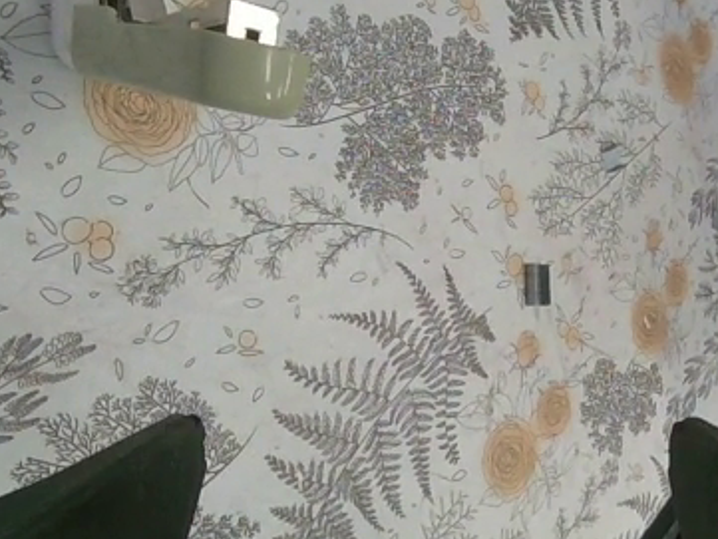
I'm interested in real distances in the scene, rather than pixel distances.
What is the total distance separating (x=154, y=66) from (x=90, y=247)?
0.299 feet

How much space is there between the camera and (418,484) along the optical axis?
346 millimetres

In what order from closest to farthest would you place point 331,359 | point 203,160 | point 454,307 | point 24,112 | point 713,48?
point 24,112 < point 203,160 < point 331,359 < point 454,307 < point 713,48

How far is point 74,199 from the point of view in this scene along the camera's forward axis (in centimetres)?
26.8

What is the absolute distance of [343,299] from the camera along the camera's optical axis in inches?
12.97

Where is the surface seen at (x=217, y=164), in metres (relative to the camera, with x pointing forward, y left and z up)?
(0.300, 0.052, 0.039)

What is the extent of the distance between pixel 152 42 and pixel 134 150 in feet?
0.29

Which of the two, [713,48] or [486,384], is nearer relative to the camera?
[486,384]

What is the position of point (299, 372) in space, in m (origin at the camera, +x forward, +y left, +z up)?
(0.314, 0.023, -0.042)

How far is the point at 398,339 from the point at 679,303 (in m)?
0.24

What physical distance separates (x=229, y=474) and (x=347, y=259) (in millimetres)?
100

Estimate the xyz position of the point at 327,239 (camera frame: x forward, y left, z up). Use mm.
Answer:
(327, 12, 12)

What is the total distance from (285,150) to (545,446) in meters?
0.21

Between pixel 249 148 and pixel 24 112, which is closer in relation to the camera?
pixel 24 112

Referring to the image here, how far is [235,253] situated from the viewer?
30.1 cm

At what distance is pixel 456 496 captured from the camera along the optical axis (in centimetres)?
35.9

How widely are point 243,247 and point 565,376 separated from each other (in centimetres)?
20.3

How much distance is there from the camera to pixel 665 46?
49.4cm

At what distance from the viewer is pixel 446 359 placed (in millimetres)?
362

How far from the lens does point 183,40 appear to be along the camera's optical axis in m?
0.18

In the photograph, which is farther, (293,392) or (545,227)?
(545,227)

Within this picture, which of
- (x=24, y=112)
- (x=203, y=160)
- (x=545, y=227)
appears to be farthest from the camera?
(x=545, y=227)

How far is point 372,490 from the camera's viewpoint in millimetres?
331
